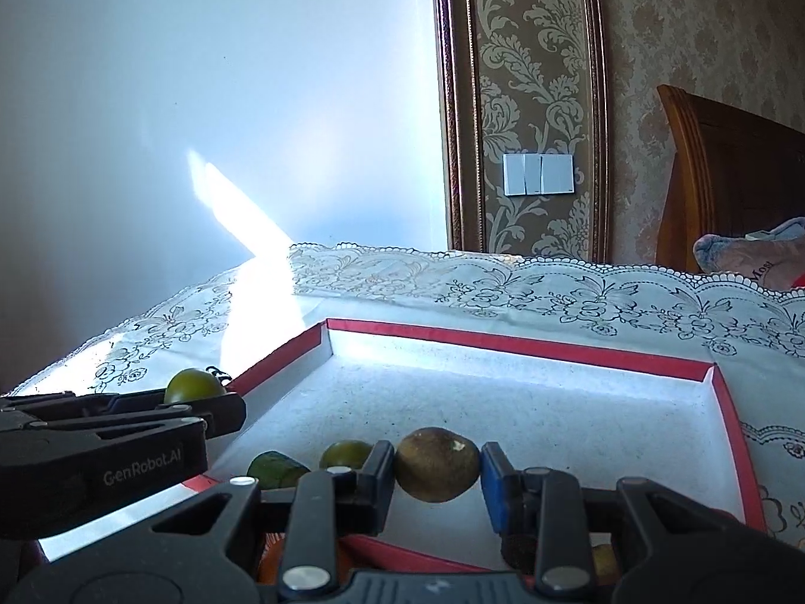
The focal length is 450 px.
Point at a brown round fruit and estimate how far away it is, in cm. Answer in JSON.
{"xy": [437, 464], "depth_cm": 12.9}
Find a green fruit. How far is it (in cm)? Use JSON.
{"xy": [193, 383], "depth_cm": 18.7}
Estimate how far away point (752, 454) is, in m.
0.226
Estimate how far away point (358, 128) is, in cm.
80.4
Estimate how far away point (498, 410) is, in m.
0.296
